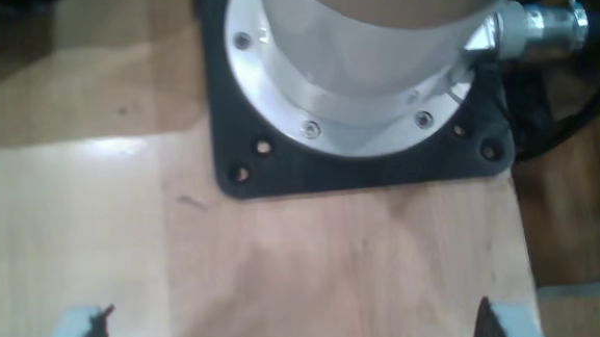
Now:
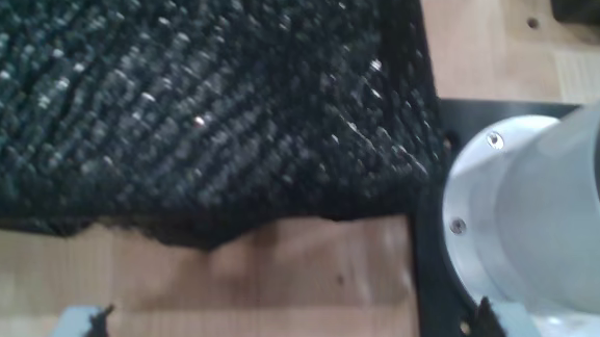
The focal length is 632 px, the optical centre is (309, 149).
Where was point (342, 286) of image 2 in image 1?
[126, 117]
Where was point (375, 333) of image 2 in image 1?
[163, 160]
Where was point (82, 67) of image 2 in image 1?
out of view
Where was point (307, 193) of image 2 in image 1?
out of view
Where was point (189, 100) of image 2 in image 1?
out of view
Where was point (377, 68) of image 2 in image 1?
out of view
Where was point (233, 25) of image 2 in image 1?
out of view
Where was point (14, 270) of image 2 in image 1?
out of view
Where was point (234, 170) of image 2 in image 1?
out of view
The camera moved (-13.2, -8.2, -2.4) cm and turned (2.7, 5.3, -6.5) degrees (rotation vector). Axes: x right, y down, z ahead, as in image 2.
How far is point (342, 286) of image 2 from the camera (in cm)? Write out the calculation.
In image 1: (126, 117)
Lens distortion: small
Corrected for the turn = (126, 117) rotated by (-2.7, -5.3, 6.5) degrees = (65, 122)
Shift in x = 65 - 342 = -277 px
Pixels from centre = 65 - 309 = -244 px
Depth = (focal length * move right - pixels from centre * move ahead) / shift = (632 * (-13.2) - (-244) * (-2.4)) / (-277) = (-8342.4 - 585.6) / (-277) = -8928 / (-277) = 32.2 cm
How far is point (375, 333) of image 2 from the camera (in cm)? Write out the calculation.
In image 1: (163, 160)
Lens distortion: small
Corrected for the turn = (163, 160) rotated by (-2.7, -5.3, 6.5) degrees = (98, 170)
Shift in x = 98 - 375 = -277 px
Pixels from centre = 98 - 309 = -211 px
Depth = (focal length * move right - pixels from centre * move ahead) / shift = (632 * (-13.2) - (-211) * (-2.4)) / (-277) = (-8342.4 - 506.4) / (-277) = -8848.8 / (-277) = 31.9 cm
